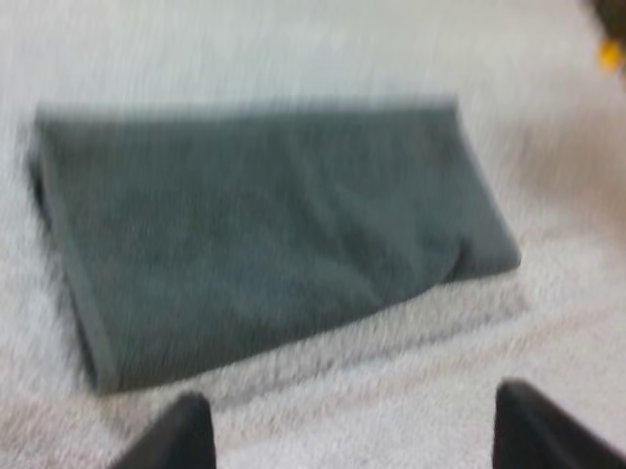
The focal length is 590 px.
The spot at pixel (302, 345) has a depth from the camera of 30.9 centimeters.
Relative to the camera, the spot at pixel (307, 186) sits at a depth of 35.0 centimeters.
From the viewpoint of this photo, the spot at pixel (264, 376) is 29.2 centimeters away.
The range from the camera to the spot at pixel (448, 220) is 40.2 centimeters.
The distance from the camera to the spot at pixel (62, 356) comes out to 24.9 centimeters.
Subtracting the depth of the spot at pixel (156, 88) from that of the spot at pixel (364, 161) gives 6.0 centimeters.
